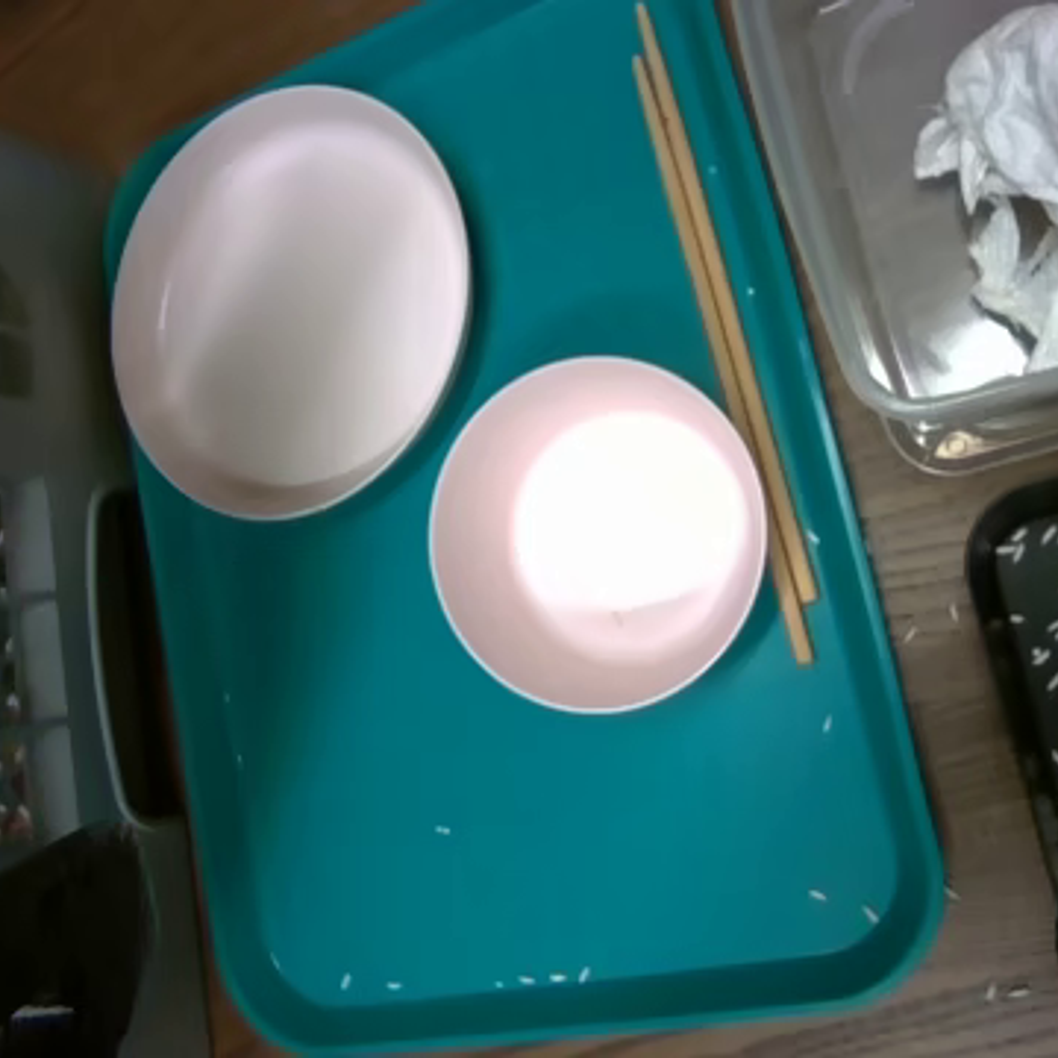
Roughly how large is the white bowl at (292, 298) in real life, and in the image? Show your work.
Physical size ≈ 19.0 cm
Edges: (193, 498), (387, 109)
Size in the image = sqrt((387 - 193)^2 + (498 - 109)^2) = 435 px
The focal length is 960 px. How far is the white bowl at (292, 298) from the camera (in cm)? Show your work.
Depth = focal length * physical size / size in the image = 960 * 19.0 / 435 = 41.9 cm
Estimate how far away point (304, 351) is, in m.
0.420
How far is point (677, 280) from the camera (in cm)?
36.5
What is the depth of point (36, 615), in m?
0.397
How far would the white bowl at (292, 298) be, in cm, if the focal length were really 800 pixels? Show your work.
Depth = focal length * physical size / size in the image = 800 * 19.0 / 435 = 34.9 cm
